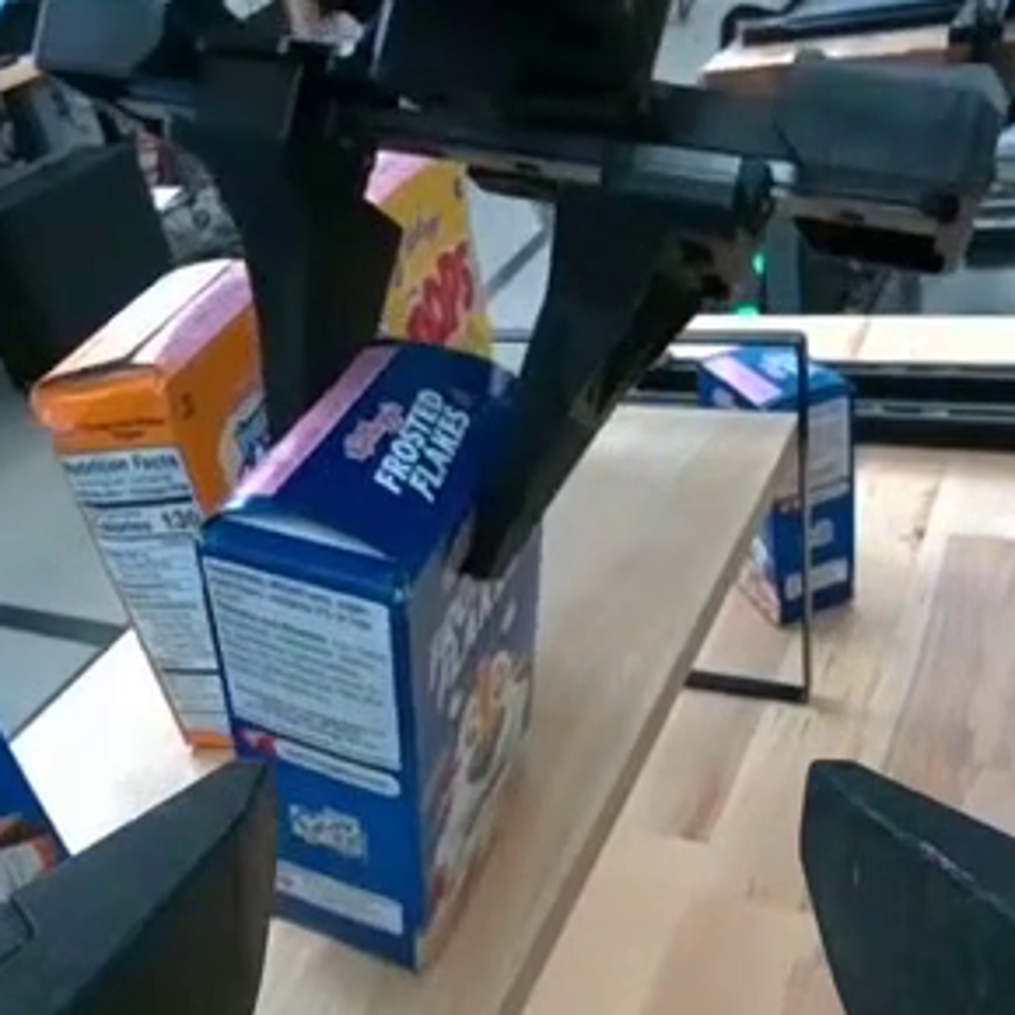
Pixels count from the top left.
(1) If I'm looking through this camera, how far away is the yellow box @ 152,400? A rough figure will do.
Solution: The depth of the yellow box @ 152,400 is 0.27 m.
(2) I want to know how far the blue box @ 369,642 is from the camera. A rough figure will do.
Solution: In camera coordinates, the blue box @ 369,642 has a depth of 0.20 m.
